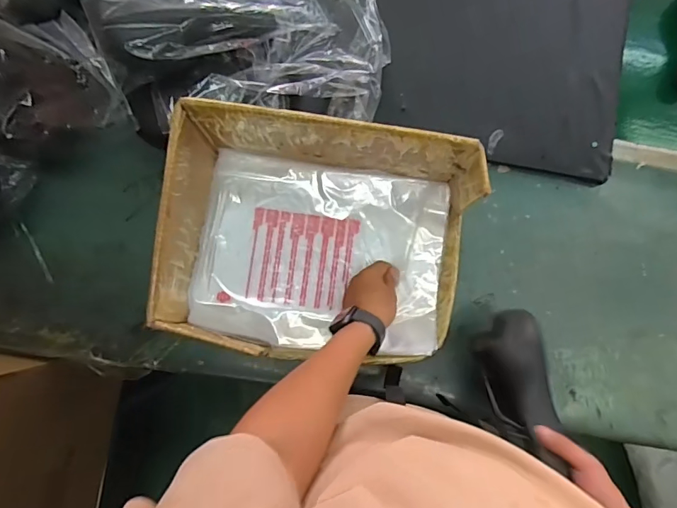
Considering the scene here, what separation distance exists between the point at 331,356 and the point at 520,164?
51.5cm

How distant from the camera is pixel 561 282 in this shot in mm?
776

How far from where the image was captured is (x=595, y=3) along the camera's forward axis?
2.669ft

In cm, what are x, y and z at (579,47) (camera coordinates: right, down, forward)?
(43.6, -37.3, 80.7)

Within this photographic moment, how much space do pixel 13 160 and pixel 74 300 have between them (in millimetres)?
236

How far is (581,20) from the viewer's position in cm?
81.4

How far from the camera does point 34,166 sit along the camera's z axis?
738mm

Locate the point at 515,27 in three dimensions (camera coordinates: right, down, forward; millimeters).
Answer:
(323, -411, 820)

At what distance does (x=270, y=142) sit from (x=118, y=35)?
24.0 cm

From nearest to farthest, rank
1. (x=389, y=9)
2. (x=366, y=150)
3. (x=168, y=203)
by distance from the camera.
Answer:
(x=168, y=203)
(x=366, y=150)
(x=389, y=9)

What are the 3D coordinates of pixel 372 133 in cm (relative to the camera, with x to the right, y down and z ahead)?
(4.5, -15.8, 59.5)

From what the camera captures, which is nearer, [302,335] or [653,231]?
[302,335]

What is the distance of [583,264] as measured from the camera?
0.78 metres

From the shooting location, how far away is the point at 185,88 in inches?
27.36

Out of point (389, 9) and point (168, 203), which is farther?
point (389, 9)

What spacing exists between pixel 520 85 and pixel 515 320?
43.7 centimetres

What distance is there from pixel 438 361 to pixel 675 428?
421 mm

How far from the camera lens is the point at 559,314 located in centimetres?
77.0

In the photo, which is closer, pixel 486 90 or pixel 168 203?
pixel 168 203

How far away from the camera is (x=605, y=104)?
2.589 ft

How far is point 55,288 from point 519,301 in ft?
2.57

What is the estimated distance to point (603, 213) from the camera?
0.79 meters

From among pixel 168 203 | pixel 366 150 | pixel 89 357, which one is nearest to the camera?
pixel 168 203
